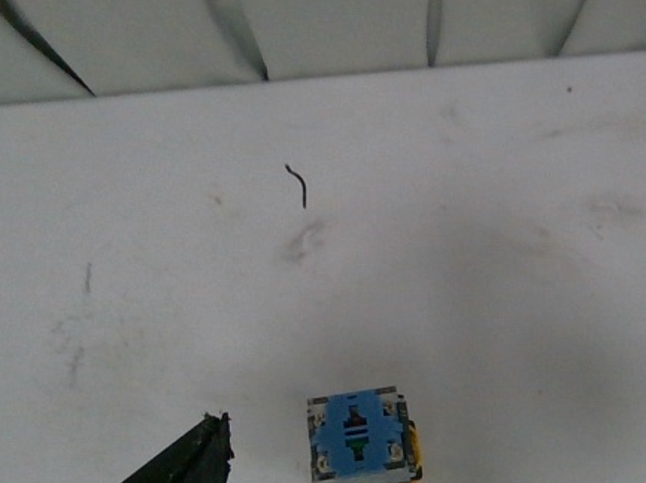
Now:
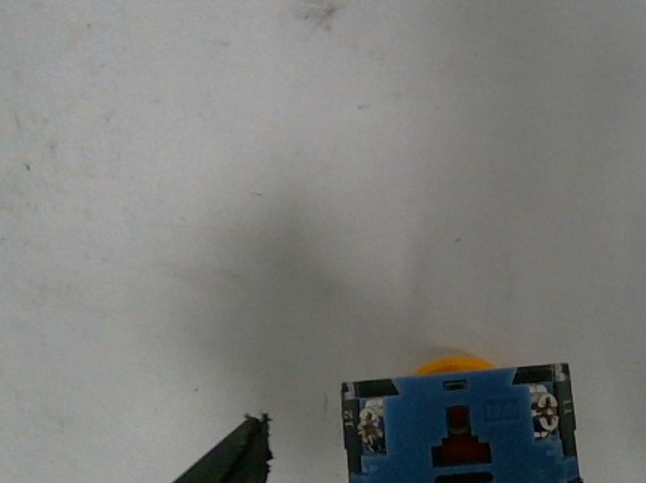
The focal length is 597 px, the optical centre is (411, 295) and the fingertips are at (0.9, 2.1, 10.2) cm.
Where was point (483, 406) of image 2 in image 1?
[363, 404]
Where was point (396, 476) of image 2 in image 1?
[328, 433]
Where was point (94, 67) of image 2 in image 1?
[168, 289]
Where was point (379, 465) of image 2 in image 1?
[322, 430]
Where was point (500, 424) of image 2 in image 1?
[370, 410]
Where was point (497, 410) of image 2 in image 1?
[369, 405]
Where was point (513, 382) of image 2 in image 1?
[375, 394]
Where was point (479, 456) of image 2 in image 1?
[362, 423]
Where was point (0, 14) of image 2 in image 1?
[116, 263]
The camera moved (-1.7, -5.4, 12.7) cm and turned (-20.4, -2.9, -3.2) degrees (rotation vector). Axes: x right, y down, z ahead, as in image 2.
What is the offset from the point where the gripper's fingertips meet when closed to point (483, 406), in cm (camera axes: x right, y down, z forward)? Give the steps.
In image 1: (363, 404)
Lens distortion: small
Without the rotation = (363, 404) rotated by (20.4, 2.9, 3.2) degrees = (394, 187)
Parallax in y = 187 - 406 = -219 px
Pixels from centre = 187 - 295 = -108 px
Depth = (focal length · move down - pixels from centre · move ahead) / parallax = (597 · (-5.4) - (-108) · 12.7) / (-219) = (-3223.8 - (-1371.6)) / (-219) = -1852.2 / (-219) = 8.5 cm
Right of the camera = (x - centre x) · depth / focal length = (483 - 411) · 8.5 / 597 = 1.0 cm
Down from the camera = (y - centre y) · depth / focal length = (406 - 295) · 8.5 / 597 = 1.6 cm
Offset = (right, down, depth) - fingertips = (1.0, 1.6, 8.5) - (0.9, 2.1, 10.2) = (0.1, -0.5, -1.7) cm
Between the fingers? maybe
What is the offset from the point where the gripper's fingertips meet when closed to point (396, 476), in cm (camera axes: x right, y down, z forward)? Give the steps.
In image 1: (328, 433)
Lens distortion: small
Without the rotation = (328, 433) rotated by (20.4, 2.9, 3.2) degrees = (359, 214)
Parallax in y = 214 - 476 = -262 px
Pixels from centre = 214 - 295 = -81 px
Depth = (focal length · move down - pixels from centre · move ahead) / parallax = (597 · (-5.4) - (-81) · 12.7) / (-262) = (-3223.8 - (-1028.7)) / (-262) = -2195.1 / (-262) = 8.4 cm
Right of the camera = (x - centre x) · depth / focal length = (396 - 411) · 8.4 / 597 = -0.2 cm
Down from the camera = (y - centre y) · depth / focal length = (476 - 295) · 8.4 / 597 = 2.5 cm
Offset = (right, down, depth) - fingertips = (-0.2, 2.5, 8.4) - (0.9, 2.1, 10.2) = (-1.1, 0.4, -1.8) cm
Between the fingers? yes
